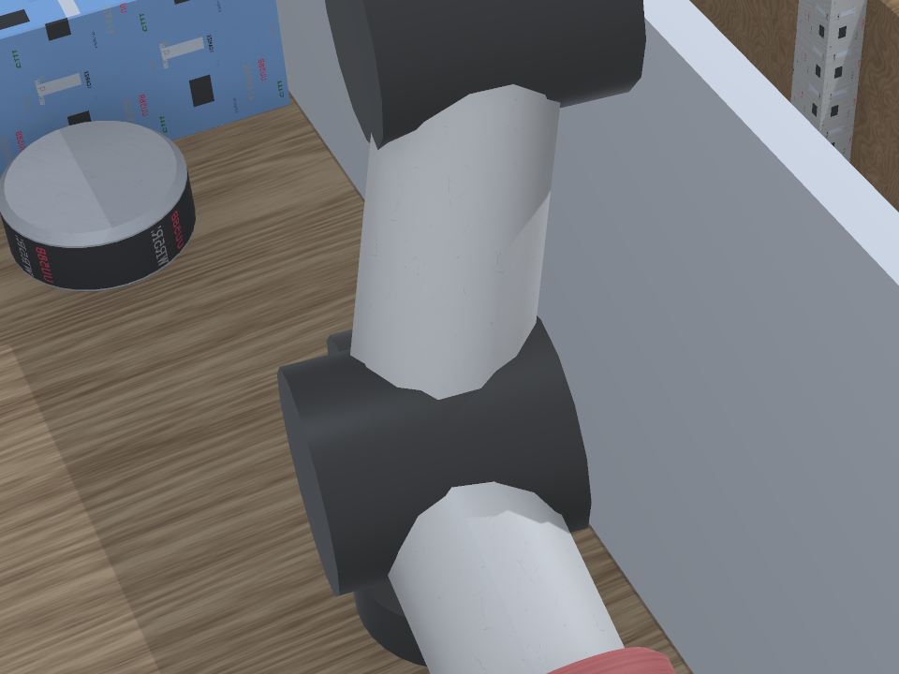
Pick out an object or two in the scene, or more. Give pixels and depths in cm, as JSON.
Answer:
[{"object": "can", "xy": [96, 206], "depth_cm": 88.8}]

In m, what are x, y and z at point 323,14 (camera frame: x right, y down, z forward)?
(-0.073, -0.187, 1.174)

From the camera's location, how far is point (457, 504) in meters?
0.483

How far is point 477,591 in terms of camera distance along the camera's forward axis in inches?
18.71

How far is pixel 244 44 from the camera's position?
0.952 metres

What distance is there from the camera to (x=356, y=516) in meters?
0.480

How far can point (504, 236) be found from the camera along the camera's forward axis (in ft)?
1.584

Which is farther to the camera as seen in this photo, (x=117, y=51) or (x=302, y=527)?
(x=117, y=51)

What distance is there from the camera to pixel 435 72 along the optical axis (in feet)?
1.527

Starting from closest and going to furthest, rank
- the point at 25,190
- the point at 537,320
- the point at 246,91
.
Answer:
1. the point at 537,320
2. the point at 25,190
3. the point at 246,91

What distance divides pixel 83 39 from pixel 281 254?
13.2 centimetres

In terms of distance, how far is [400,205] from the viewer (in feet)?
1.584

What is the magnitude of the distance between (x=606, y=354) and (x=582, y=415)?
0.070 metres

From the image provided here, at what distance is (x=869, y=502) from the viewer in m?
0.731

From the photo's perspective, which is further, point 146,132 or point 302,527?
point 146,132

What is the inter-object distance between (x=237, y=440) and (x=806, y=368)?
0.238 meters

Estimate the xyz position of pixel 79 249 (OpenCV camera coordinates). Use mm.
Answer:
(-160, -38, 877)

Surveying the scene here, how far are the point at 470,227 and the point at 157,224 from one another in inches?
16.87
